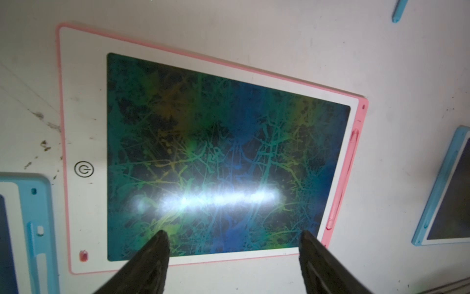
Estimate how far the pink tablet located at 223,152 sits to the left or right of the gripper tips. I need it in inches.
0.4 inches left
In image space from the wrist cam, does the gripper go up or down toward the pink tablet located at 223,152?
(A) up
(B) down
(A)
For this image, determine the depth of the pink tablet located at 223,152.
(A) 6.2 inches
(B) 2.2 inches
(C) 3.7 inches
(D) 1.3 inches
(A)
